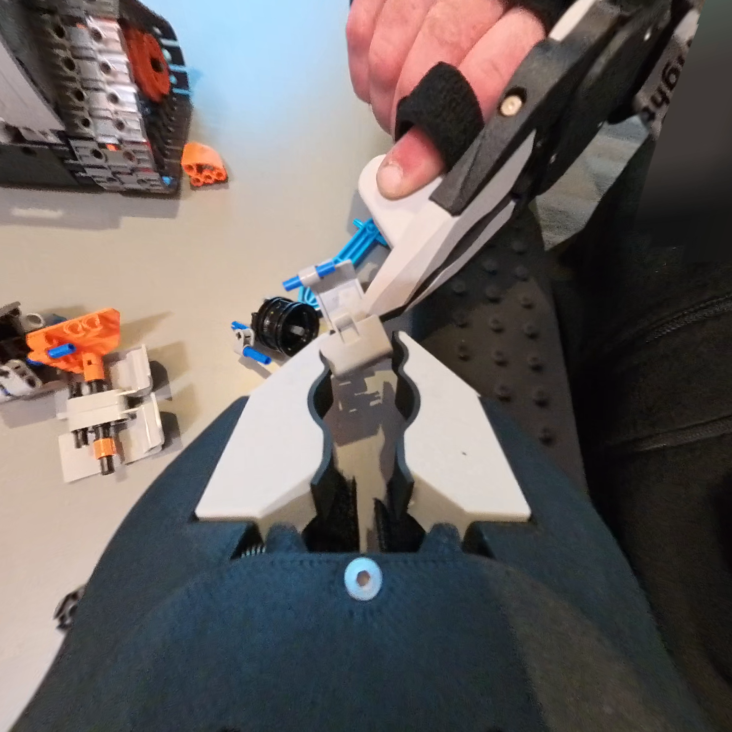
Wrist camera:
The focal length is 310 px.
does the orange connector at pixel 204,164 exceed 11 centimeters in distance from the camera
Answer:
yep
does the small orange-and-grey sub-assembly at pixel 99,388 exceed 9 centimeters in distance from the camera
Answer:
yep
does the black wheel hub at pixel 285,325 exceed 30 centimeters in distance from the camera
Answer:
nope
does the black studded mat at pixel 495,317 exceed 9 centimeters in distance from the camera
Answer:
yep
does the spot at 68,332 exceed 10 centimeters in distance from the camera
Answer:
yep
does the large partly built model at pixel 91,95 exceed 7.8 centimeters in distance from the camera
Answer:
yep
